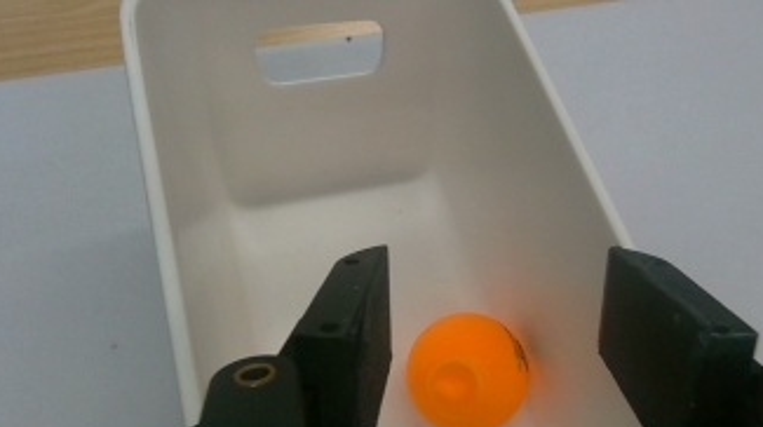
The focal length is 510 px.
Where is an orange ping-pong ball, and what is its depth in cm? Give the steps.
Location: (468, 371)
Endpoints: (424, 331), (509, 416)
Apparent size = √((509 − 424)² + (416 − 331)²) = 120 px
Physical size ≈ 4.0 cm
Depth = focal length × physical size / apparent size = 510 × 4.0 / 120 = 17.0 cm
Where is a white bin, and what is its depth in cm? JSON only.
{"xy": [416, 158], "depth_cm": 21.6}
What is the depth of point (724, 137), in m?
0.275
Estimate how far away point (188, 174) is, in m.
0.148
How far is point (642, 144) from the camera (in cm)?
26.4
